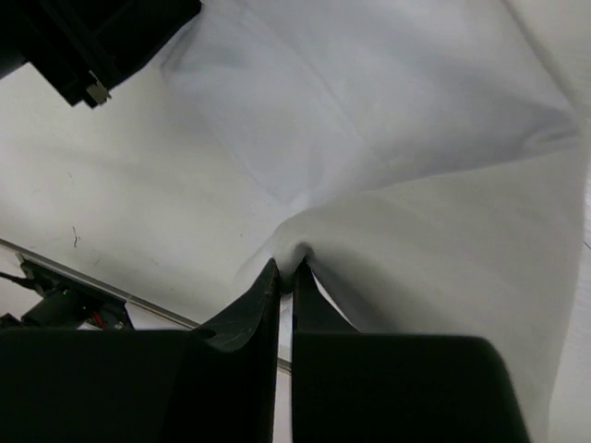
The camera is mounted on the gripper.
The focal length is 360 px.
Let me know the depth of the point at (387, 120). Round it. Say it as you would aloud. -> eight inches
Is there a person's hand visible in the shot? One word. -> No
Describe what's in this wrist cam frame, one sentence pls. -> A dark gripper is at a piece of thin white fabric on a pale surface, with other dark equipment at the left side.
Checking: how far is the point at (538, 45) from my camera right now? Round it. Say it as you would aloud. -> six inches
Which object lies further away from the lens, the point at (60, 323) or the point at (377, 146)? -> the point at (60, 323)
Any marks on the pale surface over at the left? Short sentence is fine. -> Yes, there's a small, thin dark squiggle on it.
